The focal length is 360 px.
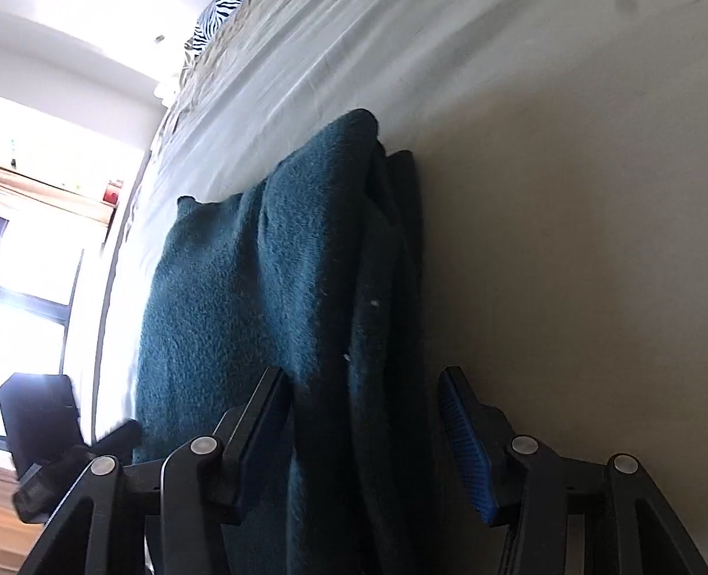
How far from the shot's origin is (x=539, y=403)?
101 mm

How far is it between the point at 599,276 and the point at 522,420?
54 mm

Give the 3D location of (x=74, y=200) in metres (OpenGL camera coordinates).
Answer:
(-2.223, 0.681, -2.160)

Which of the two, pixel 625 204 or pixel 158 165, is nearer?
pixel 625 204

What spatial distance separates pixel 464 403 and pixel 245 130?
34.7cm

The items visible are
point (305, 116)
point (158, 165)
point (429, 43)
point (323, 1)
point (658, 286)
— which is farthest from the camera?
point (158, 165)

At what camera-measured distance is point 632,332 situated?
8.6 centimetres

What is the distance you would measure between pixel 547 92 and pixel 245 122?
31.7 centimetres

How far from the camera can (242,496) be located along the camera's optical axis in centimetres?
6.4

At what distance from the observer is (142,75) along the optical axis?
6.212 ft

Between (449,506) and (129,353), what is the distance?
52.8cm

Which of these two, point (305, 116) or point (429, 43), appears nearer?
point (429, 43)

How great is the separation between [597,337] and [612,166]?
6.1 centimetres

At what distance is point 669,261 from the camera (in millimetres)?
80

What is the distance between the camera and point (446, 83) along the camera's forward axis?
161 millimetres

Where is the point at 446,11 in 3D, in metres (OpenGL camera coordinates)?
(0.056, 0.173, -0.172)

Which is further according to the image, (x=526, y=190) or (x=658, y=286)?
(x=526, y=190)

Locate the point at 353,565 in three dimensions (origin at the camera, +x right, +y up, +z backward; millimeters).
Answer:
(-1, -82, -84)

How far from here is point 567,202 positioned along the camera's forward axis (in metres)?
0.110

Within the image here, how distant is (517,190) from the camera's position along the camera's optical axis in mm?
125

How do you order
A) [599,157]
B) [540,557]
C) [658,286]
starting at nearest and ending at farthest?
[540,557] → [658,286] → [599,157]

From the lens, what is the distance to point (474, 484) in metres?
0.071

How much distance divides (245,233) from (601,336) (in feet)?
0.519
